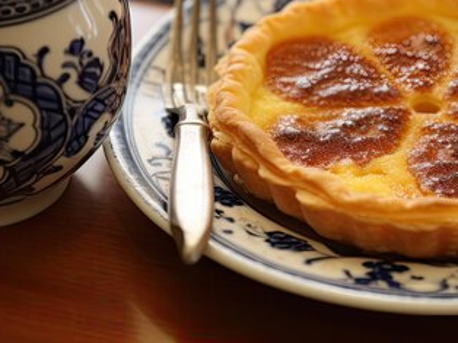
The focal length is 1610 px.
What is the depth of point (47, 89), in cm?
46.5
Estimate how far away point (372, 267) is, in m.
0.467
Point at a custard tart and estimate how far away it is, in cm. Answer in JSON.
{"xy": [423, 116], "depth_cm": 52.7}
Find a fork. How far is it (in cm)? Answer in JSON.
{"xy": [190, 118], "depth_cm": 51.9}
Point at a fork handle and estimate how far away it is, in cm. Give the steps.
Position in the image: (191, 186)
Opposite edges: (191, 105), (191, 263)
Apparent span = 263 - 105 = 158 px
True span: about 4.7 cm
Distance = focal length * true span / apparent span = 1610 * 4.7 / 158 = 47.9 cm
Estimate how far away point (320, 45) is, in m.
0.566
